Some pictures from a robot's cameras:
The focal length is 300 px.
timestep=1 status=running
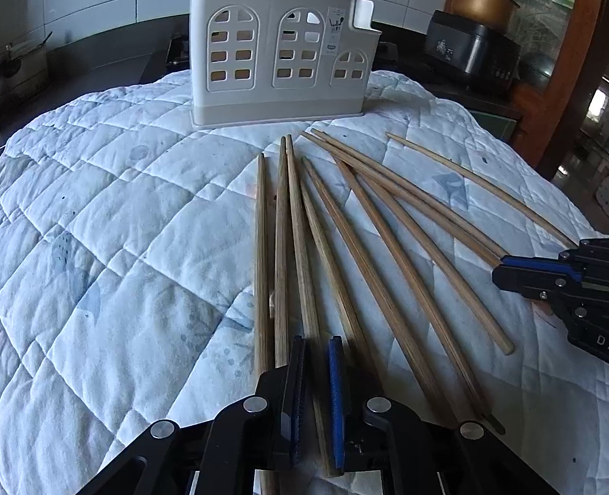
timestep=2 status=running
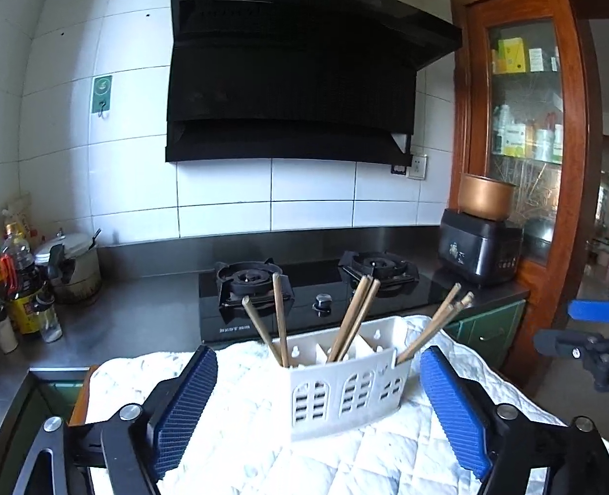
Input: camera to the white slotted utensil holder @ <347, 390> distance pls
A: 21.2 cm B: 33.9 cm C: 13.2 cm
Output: B: 33.9 cm
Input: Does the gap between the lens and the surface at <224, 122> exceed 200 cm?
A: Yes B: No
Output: B: No
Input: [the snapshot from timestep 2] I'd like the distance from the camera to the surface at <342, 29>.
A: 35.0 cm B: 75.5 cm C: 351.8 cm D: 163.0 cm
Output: B: 75.5 cm
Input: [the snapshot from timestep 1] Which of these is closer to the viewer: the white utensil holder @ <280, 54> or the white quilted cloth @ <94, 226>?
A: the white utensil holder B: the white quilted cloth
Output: B: the white quilted cloth
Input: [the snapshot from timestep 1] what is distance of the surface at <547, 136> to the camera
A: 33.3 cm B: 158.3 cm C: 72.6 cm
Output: C: 72.6 cm
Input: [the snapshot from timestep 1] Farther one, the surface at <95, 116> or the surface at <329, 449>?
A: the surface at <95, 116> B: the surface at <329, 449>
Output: A: the surface at <95, 116>
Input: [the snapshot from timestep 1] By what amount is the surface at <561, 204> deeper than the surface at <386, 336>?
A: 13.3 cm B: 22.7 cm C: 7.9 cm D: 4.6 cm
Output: A: 13.3 cm
